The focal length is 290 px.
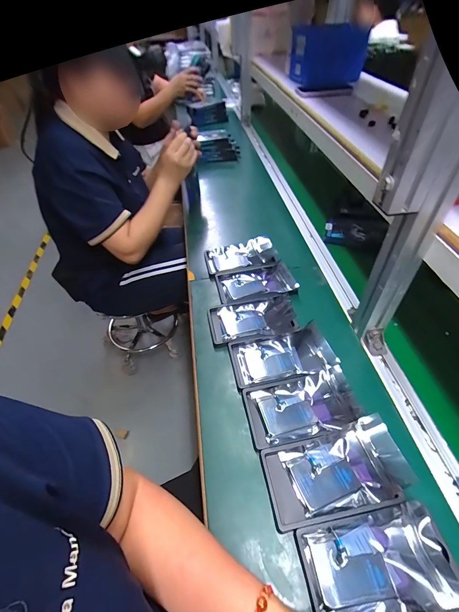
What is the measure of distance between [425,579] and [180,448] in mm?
1039

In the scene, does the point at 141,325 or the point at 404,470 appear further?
the point at 141,325

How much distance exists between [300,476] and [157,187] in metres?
0.705

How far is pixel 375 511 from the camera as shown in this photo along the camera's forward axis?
35.0cm

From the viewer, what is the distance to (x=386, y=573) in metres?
0.318

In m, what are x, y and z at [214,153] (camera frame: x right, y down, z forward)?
(-0.054, -0.553, 1.065)

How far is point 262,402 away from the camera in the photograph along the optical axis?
0.456 m

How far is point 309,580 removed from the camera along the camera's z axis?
0.320 metres

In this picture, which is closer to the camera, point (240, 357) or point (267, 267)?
point (240, 357)

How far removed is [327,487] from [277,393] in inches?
5.49

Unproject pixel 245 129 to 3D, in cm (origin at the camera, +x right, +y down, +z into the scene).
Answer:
(7.0, -74.9, 125.2)

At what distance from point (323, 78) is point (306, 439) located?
970mm

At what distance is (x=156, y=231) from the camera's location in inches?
32.29

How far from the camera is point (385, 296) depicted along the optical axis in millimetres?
453

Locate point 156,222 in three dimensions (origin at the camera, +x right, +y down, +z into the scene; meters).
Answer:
(-0.200, -0.229, 0.802)

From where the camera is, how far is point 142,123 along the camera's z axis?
57.30 inches

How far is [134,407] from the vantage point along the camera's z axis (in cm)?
125.4

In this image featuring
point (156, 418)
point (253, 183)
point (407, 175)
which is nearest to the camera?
point (407, 175)

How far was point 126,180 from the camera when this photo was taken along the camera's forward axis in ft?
2.799

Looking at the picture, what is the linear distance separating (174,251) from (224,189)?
0.319 metres

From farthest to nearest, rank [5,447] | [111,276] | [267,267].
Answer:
[111,276] > [267,267] > [5,447]

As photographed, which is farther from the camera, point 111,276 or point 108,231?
point 111,276

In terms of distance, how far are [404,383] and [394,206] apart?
293 millimetres
